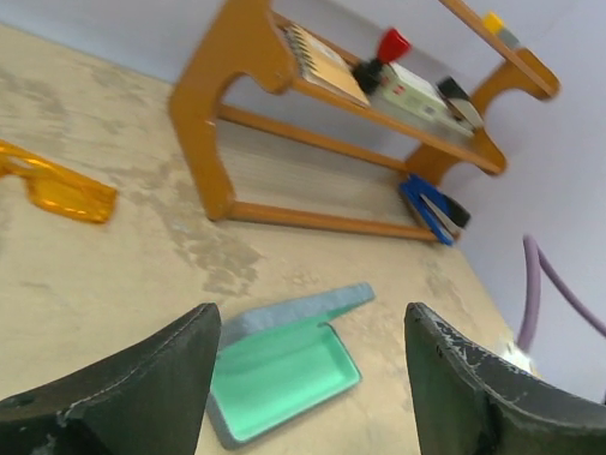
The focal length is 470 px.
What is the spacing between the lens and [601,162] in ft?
2.32

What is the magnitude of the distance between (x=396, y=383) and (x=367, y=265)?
0.550ft

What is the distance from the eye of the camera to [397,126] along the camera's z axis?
1.776ft

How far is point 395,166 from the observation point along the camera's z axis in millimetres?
860

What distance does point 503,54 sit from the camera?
581 mm

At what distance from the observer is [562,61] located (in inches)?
30.35

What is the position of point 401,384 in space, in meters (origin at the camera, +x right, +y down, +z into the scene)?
(0.108, 0.172, 0.500)

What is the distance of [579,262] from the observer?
2.355 ft

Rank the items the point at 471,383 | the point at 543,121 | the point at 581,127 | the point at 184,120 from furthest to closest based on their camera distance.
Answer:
the point at 543,121
the point at 581,127
the point at 184,120
the point at 471,383

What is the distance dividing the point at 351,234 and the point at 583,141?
43.2 centimetres

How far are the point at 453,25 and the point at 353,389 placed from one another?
1.877 feet

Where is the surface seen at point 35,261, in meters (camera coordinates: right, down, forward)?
(-0.192, 0.024, 0.348)

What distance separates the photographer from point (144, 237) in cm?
42.3

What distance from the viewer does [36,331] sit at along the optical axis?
31.6 centimetres

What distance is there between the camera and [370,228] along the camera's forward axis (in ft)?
2.11

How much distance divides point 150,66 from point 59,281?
13.83 inches

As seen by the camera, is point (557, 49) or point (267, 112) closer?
point (267, 112)

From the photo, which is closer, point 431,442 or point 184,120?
point 431,442

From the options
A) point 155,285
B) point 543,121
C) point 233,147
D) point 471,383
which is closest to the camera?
point 471,383

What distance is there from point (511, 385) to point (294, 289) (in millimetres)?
419

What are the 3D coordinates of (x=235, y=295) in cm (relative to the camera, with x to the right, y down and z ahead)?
(-6.2, 6.4, 44.2)

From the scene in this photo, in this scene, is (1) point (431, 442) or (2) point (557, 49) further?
(2) point (557, 49)

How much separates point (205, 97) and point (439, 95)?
340 mm
